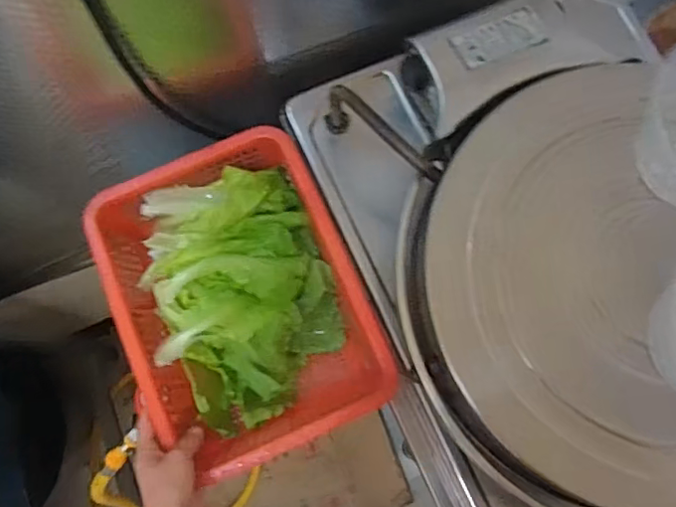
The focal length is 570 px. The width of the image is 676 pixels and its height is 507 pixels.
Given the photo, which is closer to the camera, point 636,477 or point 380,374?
point 636,477

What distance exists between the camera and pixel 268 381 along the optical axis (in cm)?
62.5

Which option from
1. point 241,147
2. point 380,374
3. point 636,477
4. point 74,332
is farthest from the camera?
point 74,332

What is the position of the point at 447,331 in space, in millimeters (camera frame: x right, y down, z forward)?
(95, 67, 492)

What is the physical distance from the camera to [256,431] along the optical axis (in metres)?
0.654

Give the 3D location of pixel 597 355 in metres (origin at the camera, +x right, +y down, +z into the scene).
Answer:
(0.225, 0.088, 0.493)

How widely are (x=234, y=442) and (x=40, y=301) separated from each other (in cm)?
59.4

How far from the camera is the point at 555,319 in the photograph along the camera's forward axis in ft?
1.632

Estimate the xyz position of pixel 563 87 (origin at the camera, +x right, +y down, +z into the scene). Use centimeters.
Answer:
(20.7, -15.3, 52.6)

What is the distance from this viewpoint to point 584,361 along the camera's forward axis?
49.2 centimetres

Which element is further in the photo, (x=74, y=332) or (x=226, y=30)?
(x=74, y=332)

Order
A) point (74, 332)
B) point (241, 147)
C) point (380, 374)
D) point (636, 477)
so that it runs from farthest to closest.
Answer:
point (74, 332), point (241, 147), point (380, 374), point (636, 477)

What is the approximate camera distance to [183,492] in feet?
1.788

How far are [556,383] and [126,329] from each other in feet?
1.417

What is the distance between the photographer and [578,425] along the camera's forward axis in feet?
1.585

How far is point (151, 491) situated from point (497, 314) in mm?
367

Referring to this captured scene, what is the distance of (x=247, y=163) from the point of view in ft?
2.209

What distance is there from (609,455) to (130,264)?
0.567m

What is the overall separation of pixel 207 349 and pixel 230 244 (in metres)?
0.122

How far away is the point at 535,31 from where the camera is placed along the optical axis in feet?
1.960

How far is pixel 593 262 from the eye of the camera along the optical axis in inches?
19.63

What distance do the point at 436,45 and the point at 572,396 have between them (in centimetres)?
36.8

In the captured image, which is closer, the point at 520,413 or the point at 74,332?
the point at 520,413
